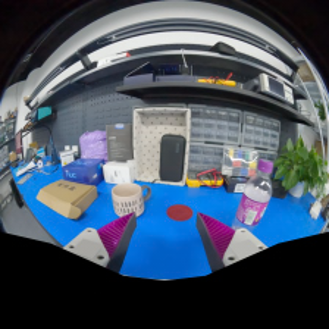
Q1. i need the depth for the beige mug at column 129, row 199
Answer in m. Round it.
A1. It's roughly 0.34 m from the lens.

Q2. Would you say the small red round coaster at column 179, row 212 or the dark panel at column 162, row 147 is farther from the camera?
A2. The dark panel lies farther out.

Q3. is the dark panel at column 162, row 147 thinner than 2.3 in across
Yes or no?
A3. No

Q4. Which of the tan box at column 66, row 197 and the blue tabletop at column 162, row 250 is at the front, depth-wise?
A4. Pretty sure it's the blue tabletop.

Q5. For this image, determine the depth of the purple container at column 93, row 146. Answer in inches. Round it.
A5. 25 in, roughly.

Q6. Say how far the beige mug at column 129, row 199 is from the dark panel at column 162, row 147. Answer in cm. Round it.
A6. approx 29 cm

